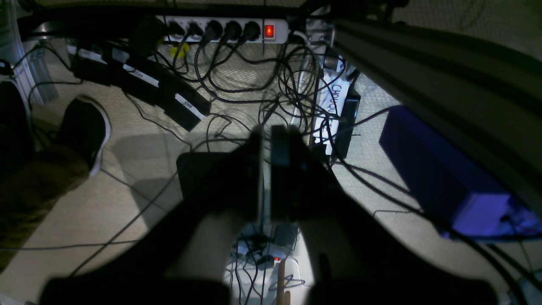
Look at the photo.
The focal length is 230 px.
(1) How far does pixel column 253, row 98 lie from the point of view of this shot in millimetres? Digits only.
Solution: 661
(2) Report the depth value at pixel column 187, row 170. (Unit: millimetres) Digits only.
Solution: 800
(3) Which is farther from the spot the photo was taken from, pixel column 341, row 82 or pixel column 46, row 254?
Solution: pixel column 46, row 254
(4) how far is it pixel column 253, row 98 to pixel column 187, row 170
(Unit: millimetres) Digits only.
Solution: 354
